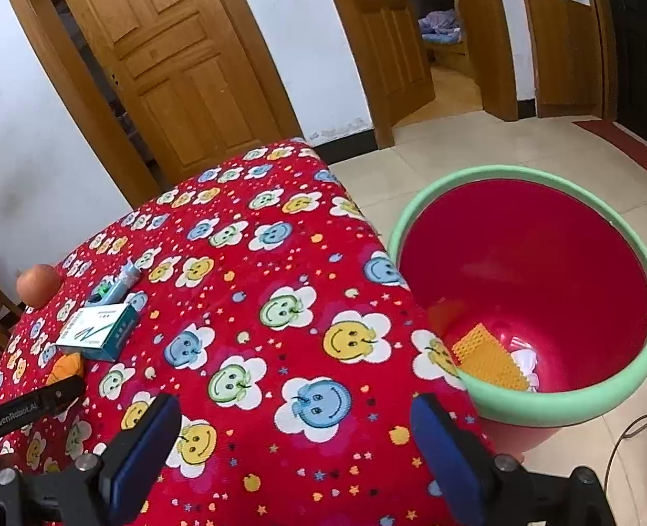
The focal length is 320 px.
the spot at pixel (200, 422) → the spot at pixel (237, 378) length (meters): 0.034
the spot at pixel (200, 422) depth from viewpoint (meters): 0.155
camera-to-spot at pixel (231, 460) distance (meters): 0.135
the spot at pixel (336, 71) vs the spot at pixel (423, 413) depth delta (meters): 1.236
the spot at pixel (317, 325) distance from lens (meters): 0.186
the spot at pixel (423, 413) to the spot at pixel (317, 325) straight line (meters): 0.099
